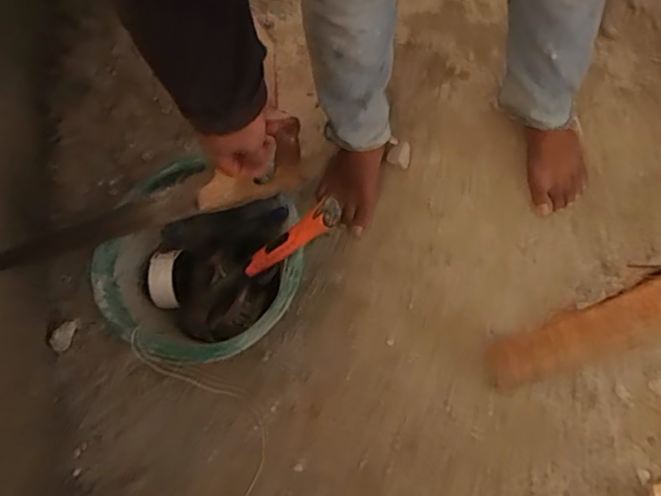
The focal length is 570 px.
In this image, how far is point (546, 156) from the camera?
35.21 inches

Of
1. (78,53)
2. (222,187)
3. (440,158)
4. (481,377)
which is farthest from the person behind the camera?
(78,53)

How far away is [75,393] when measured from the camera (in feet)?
2.858

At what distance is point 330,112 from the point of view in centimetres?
84.8

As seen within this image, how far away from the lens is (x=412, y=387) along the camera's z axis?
0.846 meters

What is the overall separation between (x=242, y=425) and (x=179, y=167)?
379 mm

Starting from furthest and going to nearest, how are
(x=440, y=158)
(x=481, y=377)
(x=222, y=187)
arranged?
(x=440, y=158) > (x=481, y=377) > (x=222, y=187)

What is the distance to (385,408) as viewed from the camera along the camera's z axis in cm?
84.0

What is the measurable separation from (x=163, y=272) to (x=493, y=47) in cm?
69.2

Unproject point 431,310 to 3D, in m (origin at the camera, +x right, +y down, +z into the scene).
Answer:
(0.154, 0.095, 0.872)

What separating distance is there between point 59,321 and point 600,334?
30.21 inches

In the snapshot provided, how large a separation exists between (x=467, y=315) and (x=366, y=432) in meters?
0.225

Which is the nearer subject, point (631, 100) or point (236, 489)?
point (236, 489)

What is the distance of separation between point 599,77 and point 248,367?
780 millimetres

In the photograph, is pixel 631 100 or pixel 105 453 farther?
pixel 631 100

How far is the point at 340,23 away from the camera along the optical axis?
640 mm

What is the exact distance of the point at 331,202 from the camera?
0.658 metres

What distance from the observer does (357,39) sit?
689 millimetres

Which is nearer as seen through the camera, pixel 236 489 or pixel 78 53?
pixel 236 489

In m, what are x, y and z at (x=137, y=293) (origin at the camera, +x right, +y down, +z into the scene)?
(-0.269, 0.062, 0.811)

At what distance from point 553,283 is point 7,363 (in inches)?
31.33

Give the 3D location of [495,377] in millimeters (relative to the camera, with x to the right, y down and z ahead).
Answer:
(237, 184, 824)

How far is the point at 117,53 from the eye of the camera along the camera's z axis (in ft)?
3.486
